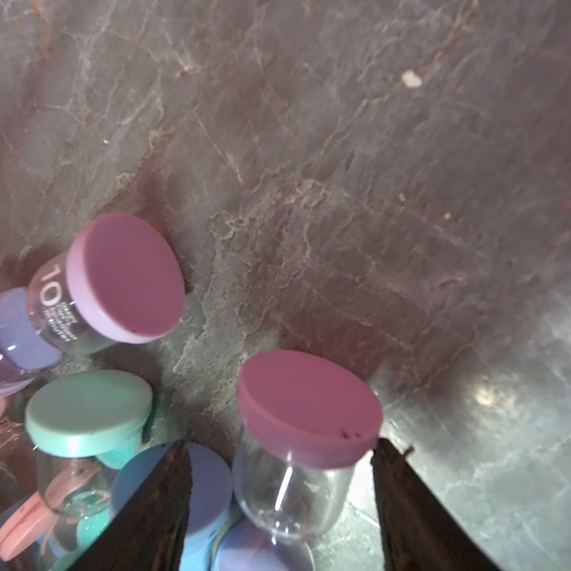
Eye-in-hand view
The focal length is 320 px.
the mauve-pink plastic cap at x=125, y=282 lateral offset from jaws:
2.0 inches left
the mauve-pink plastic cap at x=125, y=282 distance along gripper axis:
1.3 inches
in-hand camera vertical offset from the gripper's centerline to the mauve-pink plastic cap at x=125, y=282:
1.6 inches up
